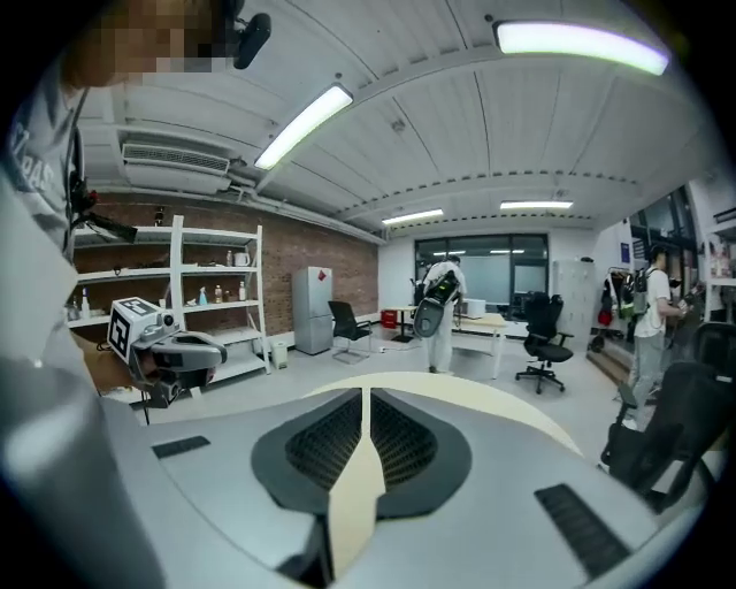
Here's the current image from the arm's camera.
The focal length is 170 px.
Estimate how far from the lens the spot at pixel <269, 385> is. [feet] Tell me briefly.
The camera is 6.5 ft from the spot at pixel <269, 385>.
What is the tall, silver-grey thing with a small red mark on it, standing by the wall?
It is a refrigerator.
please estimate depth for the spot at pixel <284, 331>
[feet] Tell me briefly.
The camera is 10.3 ft from the spot at pixel <284, 331>.
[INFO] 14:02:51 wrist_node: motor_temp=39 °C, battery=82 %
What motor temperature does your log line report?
The log line reports a motor temperature of 39 °C.
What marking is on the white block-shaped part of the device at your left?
It has a black-and-white square marker pattern on it.
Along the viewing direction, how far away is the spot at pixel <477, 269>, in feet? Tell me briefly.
It's 13.8 ft away.
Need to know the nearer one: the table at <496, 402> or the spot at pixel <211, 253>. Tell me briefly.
It looks like the table at <496, 402> is nearer.
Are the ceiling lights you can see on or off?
The ceiling lights are on.
